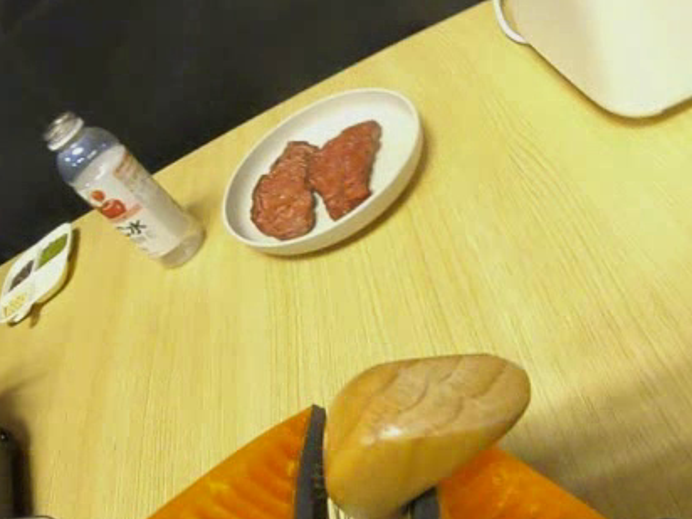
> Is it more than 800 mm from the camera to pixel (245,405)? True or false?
false
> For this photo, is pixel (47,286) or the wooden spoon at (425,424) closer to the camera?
wooden spoon at (425,424)
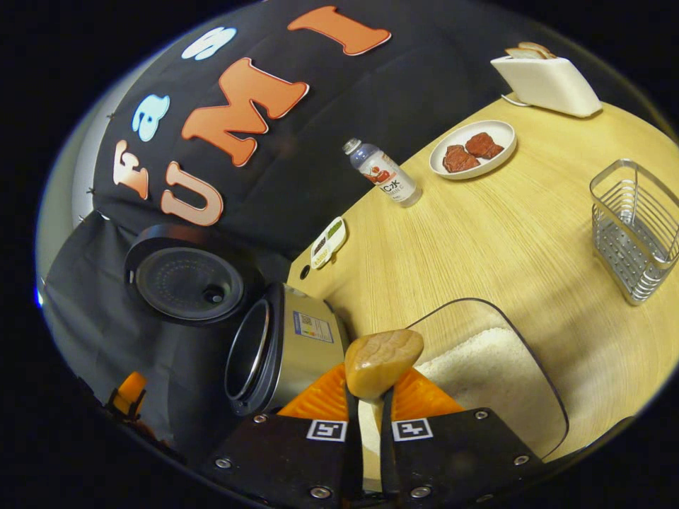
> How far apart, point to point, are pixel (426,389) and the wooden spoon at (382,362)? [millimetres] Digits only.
34
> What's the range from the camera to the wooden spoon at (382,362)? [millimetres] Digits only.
91
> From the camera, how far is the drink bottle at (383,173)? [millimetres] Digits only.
379
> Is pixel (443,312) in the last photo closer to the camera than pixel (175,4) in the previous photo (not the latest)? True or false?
true
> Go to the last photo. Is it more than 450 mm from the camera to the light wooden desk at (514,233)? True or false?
false
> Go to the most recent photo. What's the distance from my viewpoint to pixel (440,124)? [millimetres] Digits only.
504
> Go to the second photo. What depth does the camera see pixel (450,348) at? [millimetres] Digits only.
203
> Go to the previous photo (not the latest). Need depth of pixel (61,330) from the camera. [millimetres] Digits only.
538
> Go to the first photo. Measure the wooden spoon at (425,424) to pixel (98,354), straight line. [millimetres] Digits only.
457
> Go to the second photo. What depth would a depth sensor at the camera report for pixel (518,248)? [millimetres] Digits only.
204
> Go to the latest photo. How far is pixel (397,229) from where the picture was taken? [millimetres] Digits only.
432
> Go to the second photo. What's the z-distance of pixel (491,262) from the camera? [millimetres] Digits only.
228
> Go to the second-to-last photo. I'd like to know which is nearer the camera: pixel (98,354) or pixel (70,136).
pixel (70,136)
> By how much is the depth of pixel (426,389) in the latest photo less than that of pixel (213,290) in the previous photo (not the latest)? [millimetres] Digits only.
365
